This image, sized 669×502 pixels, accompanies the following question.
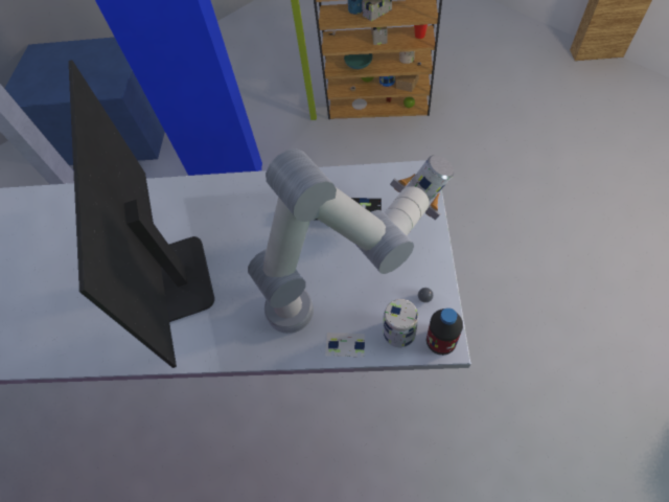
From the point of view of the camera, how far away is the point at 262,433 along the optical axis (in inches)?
71.13

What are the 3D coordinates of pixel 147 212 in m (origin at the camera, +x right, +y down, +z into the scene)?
(-0.442, -0.090, 1.102)

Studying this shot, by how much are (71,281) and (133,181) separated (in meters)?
0.338

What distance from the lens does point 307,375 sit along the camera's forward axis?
75.21 inches

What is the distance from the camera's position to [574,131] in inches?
97.66

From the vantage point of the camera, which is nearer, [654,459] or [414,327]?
[414,327]

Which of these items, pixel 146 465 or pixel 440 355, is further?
pixel 146 465

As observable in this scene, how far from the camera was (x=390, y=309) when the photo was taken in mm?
956

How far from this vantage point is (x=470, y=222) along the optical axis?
2.235 metres

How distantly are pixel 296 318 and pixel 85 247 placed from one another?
0.480 m

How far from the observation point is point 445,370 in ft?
6.146

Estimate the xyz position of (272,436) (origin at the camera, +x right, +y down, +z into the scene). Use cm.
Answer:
(-24.0, 71.7, 179.8)

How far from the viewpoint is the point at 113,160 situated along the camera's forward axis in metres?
0.970

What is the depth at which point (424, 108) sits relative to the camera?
2.647m

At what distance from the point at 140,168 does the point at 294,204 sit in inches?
24.56

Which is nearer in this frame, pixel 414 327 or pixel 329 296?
pixel 414 327

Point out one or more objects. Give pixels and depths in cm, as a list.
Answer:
- bottle (444, 331): 91.7 cm
- can (433, 176): 98.6 cm
- jar (400, 323): 93.7 cm
- monitor (128, 234): 90.2 cm

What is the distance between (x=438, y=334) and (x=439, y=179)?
0.323m
